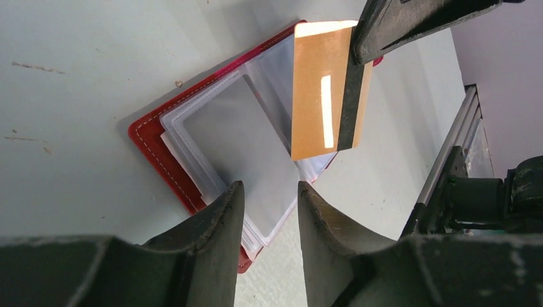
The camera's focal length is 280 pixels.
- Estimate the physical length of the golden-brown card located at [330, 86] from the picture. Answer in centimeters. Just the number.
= 8.1
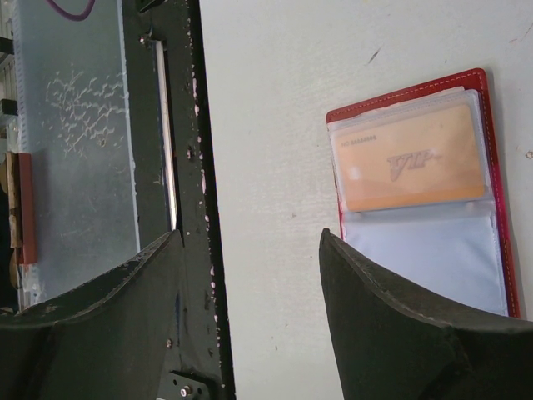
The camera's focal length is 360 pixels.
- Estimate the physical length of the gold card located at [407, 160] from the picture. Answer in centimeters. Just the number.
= 8.6
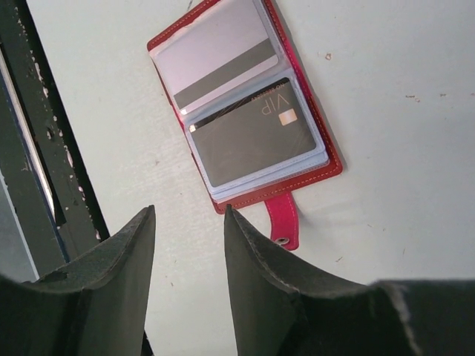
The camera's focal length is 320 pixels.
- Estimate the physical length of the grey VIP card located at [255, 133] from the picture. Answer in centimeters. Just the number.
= 8.5
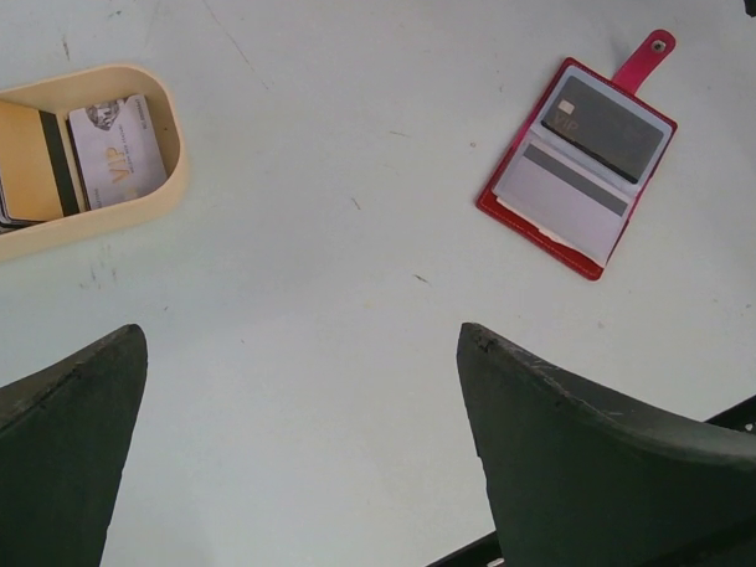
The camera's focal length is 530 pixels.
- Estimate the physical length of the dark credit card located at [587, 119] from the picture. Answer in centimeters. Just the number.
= 8.5
